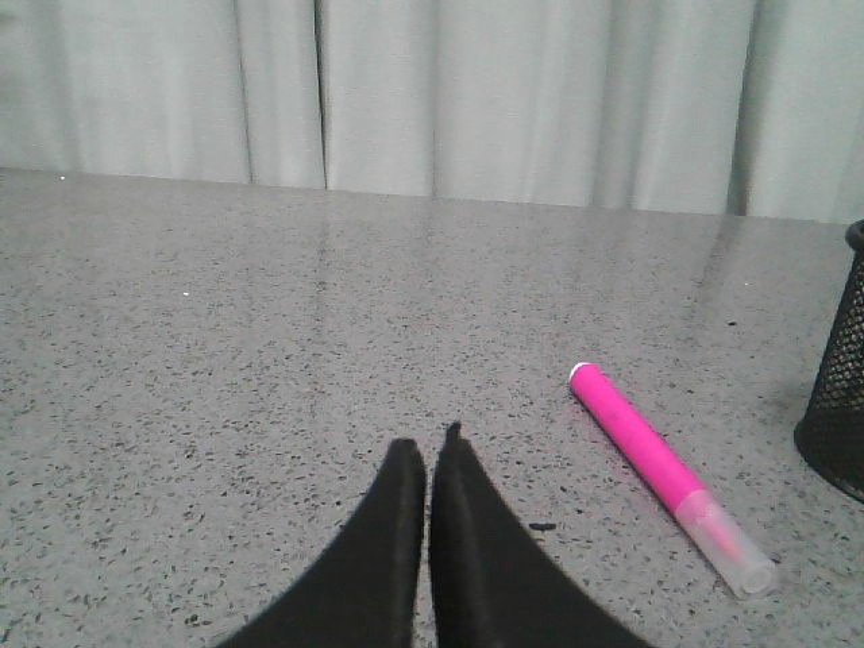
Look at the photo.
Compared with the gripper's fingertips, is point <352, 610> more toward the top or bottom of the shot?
Bottom
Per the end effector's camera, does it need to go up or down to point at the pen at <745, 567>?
Down
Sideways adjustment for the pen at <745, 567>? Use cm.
Right: 9.9cm
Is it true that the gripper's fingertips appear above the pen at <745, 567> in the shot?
Yes
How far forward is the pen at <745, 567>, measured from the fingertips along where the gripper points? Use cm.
6.8cm
